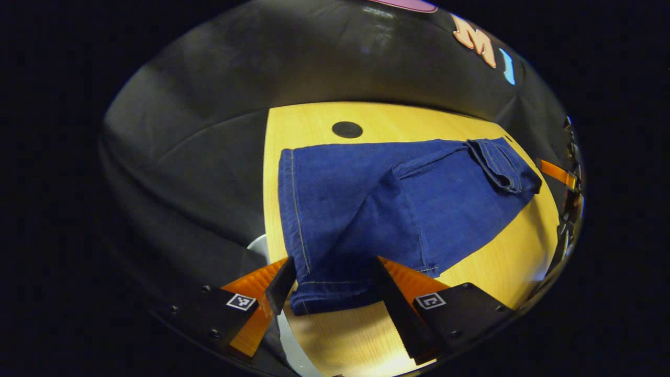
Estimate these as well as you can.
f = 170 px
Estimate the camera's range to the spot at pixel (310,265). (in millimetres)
137 mm
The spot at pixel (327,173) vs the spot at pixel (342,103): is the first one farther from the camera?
No
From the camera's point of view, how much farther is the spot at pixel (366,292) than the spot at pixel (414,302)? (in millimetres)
59 mm
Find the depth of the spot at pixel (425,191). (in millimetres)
190 mm
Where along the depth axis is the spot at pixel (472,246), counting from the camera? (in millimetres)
154 mm
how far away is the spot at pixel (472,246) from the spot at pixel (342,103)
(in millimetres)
365 mm
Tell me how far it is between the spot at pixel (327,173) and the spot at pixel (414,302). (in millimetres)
169 mm
